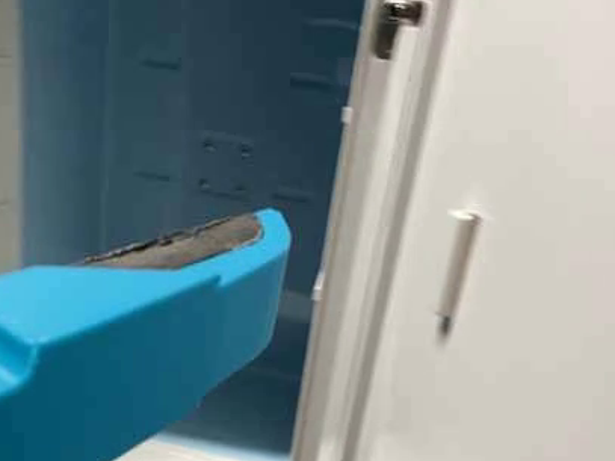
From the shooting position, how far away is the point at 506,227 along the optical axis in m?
0.190

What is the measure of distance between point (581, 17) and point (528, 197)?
0.145 feet

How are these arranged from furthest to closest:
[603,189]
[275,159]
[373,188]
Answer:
[275,159], [373,188], [603,189]

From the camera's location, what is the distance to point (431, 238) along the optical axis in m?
0.235

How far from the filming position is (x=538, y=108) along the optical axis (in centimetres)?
18.2

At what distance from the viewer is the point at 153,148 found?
1.700 ft

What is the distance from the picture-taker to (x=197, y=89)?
504 mm

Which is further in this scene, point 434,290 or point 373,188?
point 373,188

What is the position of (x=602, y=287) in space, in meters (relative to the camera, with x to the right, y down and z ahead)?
(0.063, 0.013, 0.149)

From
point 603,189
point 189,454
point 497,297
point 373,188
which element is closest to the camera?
point 603,189

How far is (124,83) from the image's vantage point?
50.7 cm

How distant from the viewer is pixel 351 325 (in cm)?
29.7

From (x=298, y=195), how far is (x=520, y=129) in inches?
13.03

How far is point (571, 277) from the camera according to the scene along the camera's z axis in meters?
0.160

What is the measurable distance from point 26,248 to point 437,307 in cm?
31.2

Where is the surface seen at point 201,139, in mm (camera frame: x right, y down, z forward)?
(-83, -71, 513)

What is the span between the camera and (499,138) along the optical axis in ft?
0.655

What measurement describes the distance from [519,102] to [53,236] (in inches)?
14.31

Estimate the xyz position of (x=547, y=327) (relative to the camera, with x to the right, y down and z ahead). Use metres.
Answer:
(0.058, 0.024, 0.167)

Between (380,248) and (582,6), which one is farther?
(380,248)

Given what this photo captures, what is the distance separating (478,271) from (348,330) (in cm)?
10.9

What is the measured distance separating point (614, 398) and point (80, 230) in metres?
0.441

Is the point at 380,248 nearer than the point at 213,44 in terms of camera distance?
Yes
